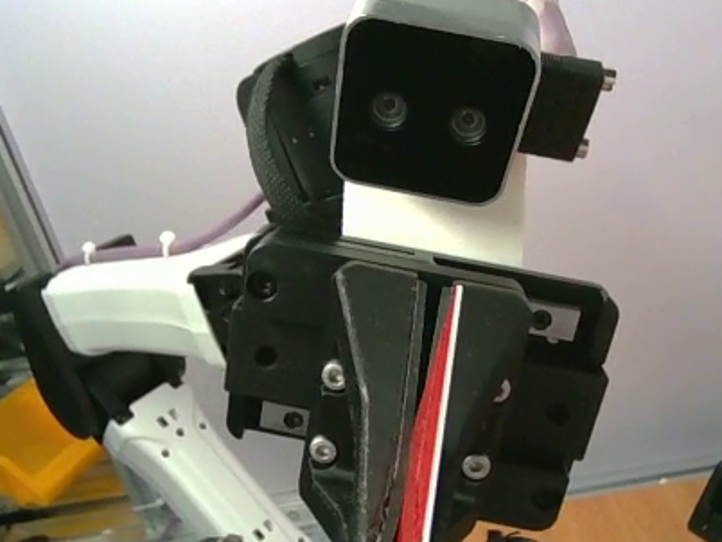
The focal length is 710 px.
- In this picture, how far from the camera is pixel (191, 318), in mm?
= 360
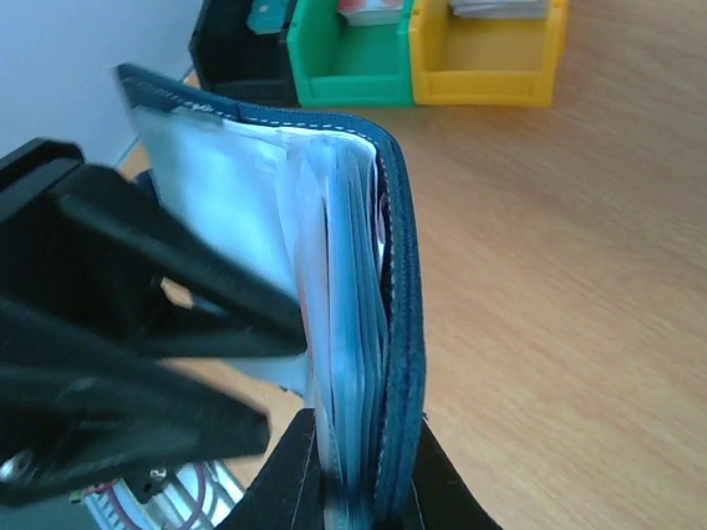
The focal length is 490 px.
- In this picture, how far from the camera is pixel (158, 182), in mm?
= 148
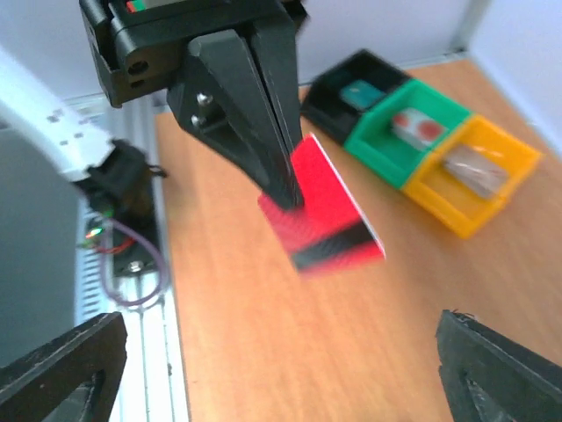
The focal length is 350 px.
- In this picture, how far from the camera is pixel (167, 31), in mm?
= 125
